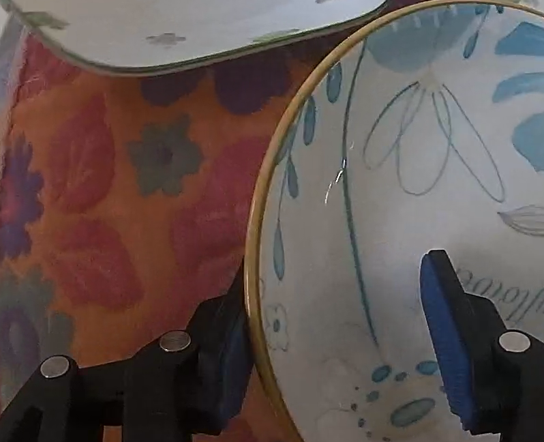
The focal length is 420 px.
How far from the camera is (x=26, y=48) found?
0.464 feet

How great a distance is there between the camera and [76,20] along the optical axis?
13.9cm

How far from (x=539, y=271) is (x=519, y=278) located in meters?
0.011

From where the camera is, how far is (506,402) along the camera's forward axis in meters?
0.064

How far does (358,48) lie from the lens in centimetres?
13.1

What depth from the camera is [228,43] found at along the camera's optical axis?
135mm

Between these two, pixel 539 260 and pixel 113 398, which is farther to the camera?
pixel 539 260

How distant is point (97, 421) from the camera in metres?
0.076

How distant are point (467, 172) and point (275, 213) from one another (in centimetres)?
8.4

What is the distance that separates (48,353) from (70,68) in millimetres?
103

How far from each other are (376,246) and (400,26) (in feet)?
0.262

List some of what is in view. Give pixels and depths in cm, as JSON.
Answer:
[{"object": "blue-leaf plate", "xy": [487, 177], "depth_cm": 15.0}, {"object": "flowered tablecloth", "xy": [91, 177], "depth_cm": 13.4}]

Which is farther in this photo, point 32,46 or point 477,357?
point 32,46

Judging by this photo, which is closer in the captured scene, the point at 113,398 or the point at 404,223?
the point at 113,398

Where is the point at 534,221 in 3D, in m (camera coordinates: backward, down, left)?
(-0.147, 0.003, -0.106)

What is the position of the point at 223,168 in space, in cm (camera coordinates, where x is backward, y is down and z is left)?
(-14.2, -1.7, 1.7)

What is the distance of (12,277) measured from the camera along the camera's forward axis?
12.1 centimetres

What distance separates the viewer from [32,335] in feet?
0.387
